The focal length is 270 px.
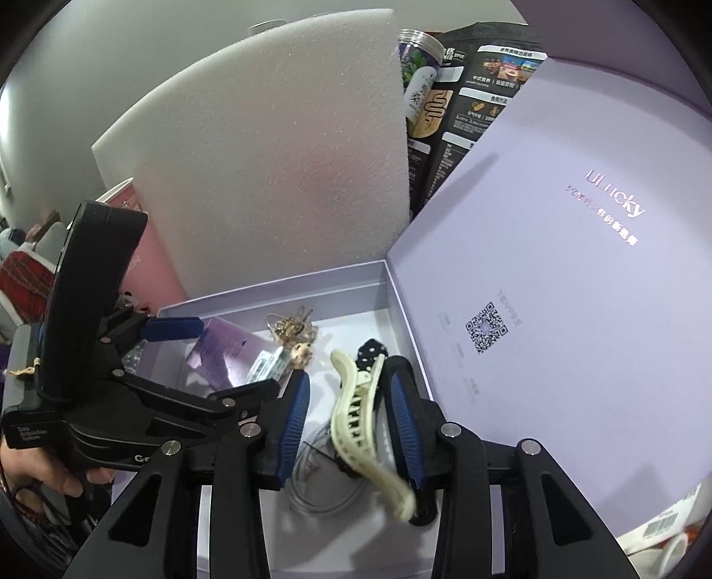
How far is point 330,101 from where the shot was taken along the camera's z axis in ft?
0.444

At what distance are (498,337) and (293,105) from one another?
17.7 centimetres

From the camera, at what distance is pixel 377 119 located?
142 millimetres

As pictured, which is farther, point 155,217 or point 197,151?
point 155,217

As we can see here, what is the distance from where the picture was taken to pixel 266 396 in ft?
0.504

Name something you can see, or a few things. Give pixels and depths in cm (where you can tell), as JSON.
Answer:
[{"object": "thin cable", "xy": [325, 486]}, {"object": "box lid", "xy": [579, 290], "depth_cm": 8.0}, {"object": "open lilac gift box", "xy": [276, 290], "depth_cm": 22.5}]

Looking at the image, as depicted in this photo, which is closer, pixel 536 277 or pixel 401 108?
pixel 536 277

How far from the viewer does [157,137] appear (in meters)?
0.158

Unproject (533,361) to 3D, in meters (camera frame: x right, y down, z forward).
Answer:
(0.074, 0.023, 0.092)

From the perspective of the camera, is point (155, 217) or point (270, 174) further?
point (155, 217)

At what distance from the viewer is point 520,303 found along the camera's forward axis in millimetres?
104

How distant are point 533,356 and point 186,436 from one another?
0.496ft

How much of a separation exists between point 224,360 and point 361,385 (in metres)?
0.098

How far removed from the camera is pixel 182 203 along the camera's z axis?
0.672 ft

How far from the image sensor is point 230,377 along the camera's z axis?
17.0 centimetres

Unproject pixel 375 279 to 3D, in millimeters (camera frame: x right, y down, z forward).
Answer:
(21, -20, 231)

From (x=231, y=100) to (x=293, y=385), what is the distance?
0.184m

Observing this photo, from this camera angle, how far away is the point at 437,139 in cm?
21.0
